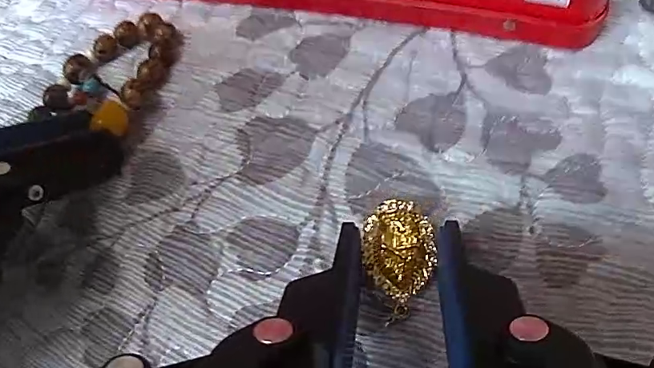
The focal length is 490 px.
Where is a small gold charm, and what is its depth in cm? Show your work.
Pixel: (400, 256)
Endpoints: (397, 199), (401, 318)
Size in pixels = sqrt((401 - 397)**2 + (318 - 199)**2) = 119 px
Real size ~ 3.1 cm
Distance = focal length * real size / size in pixels = 490 * 3.1 / 119 = 12.8 cm
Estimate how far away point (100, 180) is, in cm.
14.0
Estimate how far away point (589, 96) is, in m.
0.15
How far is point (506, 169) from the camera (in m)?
0.14
